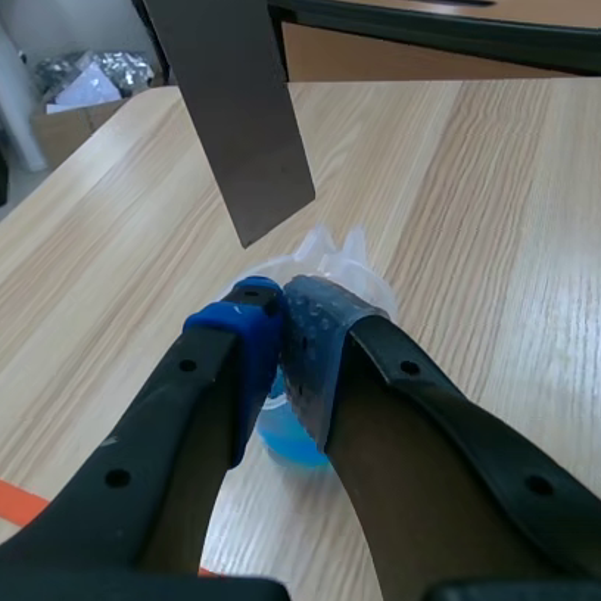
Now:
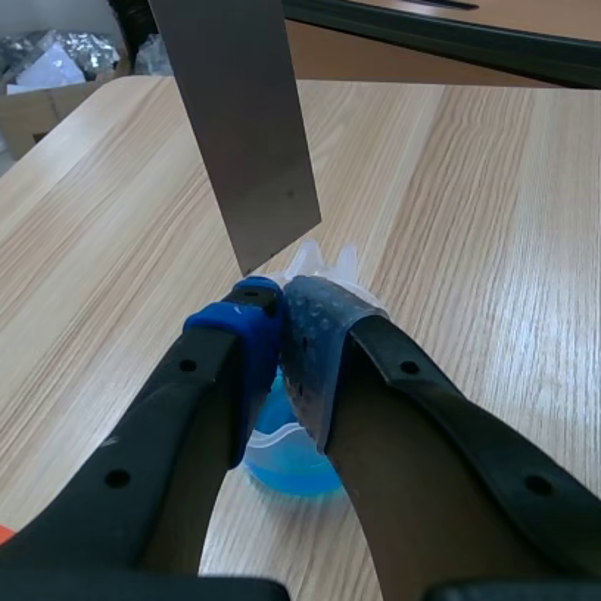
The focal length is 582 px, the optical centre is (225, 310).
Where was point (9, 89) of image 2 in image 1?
[49, 108]
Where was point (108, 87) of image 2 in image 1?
[137, 99]
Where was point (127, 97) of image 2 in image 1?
[155, 108]
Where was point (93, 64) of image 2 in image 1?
[128, 81]
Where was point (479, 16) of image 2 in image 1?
[497, 12]
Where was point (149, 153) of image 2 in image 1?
[176, 158]
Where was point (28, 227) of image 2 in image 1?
[64, 230]
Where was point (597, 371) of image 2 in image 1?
out of view
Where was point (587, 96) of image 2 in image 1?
out of view
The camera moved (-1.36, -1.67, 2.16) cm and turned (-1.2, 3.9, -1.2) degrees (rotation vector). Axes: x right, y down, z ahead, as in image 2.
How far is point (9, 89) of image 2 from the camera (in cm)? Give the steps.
In image 1: (49, 108)
Lens distortion: small
Without the rotation = (49, 108) rotated by (1.2, -3.9, 1.2) degrees = (8, 85)
Shift in y = 85 - 89 = -4 px, too small to triangulate
Depth ≈ 214.5 cm
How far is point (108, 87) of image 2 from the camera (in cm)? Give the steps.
In image 1: (137, 99)
Lens distortion: small
Without the rotation = (137, 99) rotated by (1.2, -3.9, 1.2) degrees = (100, 80)
Shift in x = 100 - 108 = -8 px, too small to triangulate
Depth ≈ 71.2 cm
